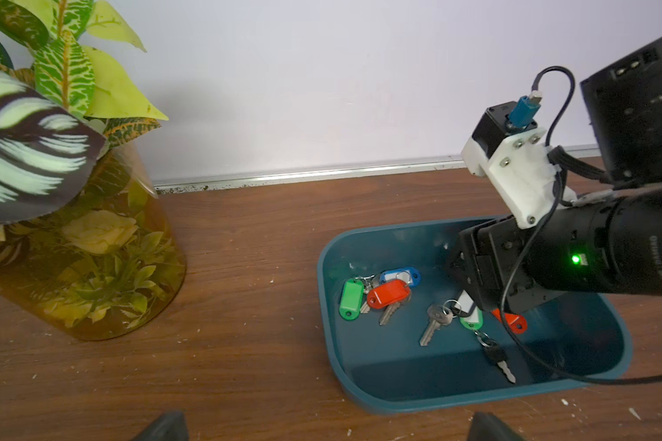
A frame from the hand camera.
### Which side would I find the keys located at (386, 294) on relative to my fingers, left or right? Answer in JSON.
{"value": "right"}

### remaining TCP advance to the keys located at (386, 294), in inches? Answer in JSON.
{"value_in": 8.1}

